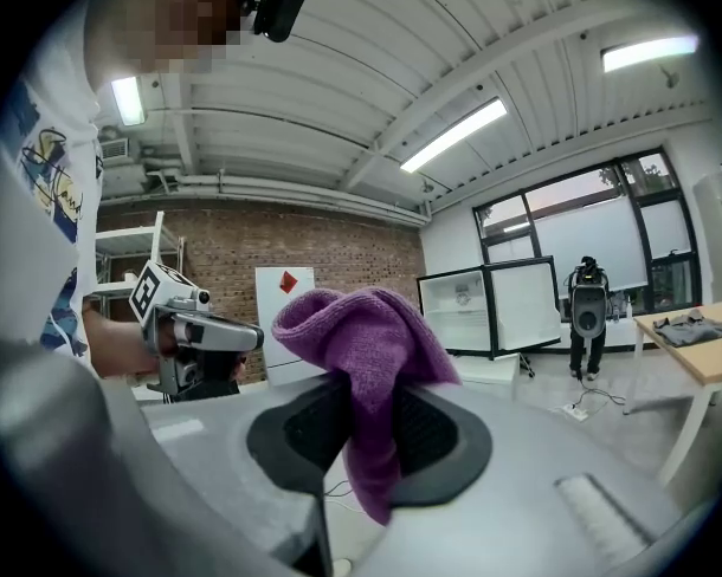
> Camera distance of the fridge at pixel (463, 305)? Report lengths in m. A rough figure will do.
0.9 m
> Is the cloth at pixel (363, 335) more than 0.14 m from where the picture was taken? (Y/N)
N
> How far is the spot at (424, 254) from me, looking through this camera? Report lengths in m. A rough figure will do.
3.2 m
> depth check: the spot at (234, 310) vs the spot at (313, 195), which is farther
The spot at (313, 195)
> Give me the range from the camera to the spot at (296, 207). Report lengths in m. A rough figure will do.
2.1 m
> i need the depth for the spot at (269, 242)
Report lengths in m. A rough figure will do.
1.9 m
